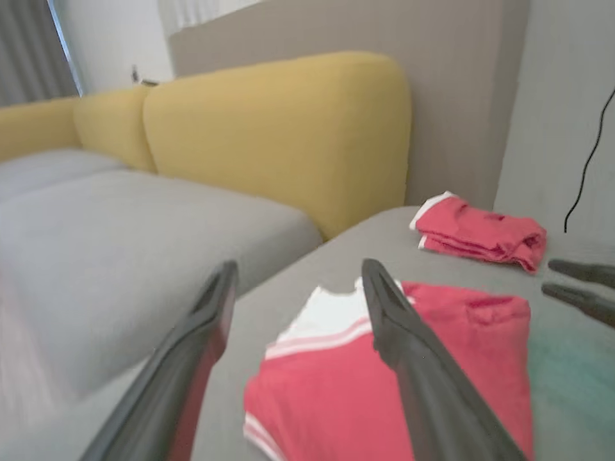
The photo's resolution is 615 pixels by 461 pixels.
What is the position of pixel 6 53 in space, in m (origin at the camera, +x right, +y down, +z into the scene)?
(-2.381, -1.412, 2.332)

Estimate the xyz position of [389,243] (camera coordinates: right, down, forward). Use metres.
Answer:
(0.133, 0.022, 0.516)

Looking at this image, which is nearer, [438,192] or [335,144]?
[335,144]

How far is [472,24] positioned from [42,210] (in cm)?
119.6

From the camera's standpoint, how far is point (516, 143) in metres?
0.911

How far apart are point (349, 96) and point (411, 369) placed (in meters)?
0.693

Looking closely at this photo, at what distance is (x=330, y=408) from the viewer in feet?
0.801

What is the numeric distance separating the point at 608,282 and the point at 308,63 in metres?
0.718

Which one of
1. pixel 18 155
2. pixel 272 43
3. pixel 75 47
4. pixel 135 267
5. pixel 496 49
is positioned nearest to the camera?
pixel 135 267

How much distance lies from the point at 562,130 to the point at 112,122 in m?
1.864

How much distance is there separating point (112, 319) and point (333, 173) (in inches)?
20.99

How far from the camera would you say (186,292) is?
1.682 ft

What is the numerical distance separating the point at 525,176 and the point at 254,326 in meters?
0.939

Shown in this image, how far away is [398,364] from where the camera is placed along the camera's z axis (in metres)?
0.082

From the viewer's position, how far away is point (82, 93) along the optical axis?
2.670 metres

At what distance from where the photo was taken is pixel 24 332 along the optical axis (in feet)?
3.042

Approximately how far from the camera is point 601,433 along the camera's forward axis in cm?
22.6

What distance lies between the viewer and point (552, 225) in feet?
2.993

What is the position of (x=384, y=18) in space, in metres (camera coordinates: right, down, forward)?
(0.199, -0.550, 0.828)

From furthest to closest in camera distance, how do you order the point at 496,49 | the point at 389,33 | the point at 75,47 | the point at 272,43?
the point at 75,47 > the point at 272,43 > the point at 389,33 > the point at 496,49

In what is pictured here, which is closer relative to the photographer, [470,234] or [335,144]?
[470,234]

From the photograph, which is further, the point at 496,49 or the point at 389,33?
the point at 389,33

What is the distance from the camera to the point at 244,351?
323 mm
